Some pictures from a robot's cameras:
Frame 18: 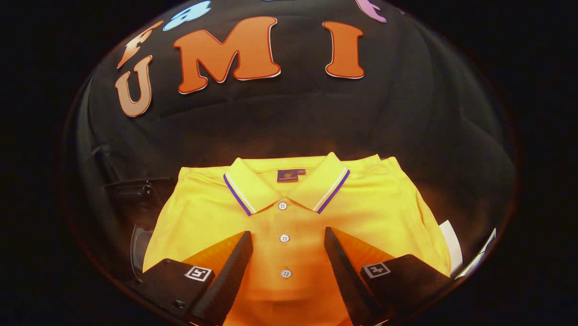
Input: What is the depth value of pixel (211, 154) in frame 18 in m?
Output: 0.66 metres
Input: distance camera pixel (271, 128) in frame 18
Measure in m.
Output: 0.62 metres
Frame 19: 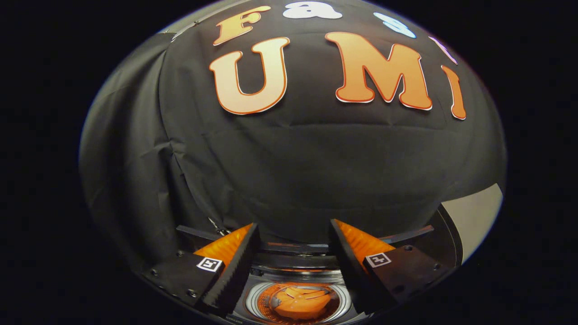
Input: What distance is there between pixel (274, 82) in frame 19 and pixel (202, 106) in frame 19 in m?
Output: 0.33 metres
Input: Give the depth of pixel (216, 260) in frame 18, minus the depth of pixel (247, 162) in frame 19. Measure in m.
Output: -0.46 metres
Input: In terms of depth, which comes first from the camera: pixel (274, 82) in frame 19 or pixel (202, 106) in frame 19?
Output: Pixel (274, 82) in frame 19
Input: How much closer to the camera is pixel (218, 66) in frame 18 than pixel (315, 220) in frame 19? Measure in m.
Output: 0.19 metres
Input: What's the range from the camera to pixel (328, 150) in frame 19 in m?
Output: 0.45 metres
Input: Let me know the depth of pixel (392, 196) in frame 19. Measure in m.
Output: 0.47 metres
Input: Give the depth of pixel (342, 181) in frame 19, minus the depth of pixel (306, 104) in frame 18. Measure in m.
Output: -0.08 metres
